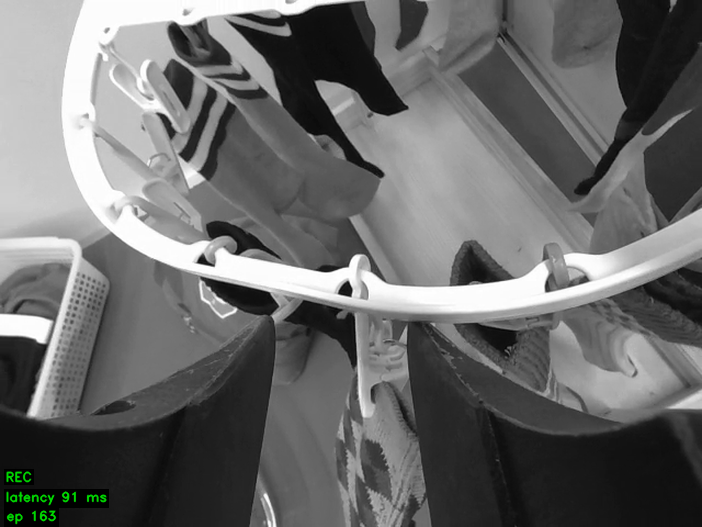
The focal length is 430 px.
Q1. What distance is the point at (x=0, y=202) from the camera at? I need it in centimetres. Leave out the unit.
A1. 69.0

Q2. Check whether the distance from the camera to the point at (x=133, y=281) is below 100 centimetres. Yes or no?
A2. yes

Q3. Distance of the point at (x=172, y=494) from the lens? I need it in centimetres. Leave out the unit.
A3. 6.2

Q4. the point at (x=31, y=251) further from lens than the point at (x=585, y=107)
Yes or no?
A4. yes

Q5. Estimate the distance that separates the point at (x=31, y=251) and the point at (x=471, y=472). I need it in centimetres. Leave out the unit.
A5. 85.0

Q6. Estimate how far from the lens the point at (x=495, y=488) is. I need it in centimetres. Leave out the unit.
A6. 6.3

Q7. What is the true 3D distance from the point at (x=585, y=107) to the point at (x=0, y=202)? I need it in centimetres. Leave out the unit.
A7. 90.5

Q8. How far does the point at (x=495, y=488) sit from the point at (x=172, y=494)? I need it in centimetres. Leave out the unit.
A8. 4.7

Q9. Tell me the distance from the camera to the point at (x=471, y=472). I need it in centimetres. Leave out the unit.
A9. 7.4

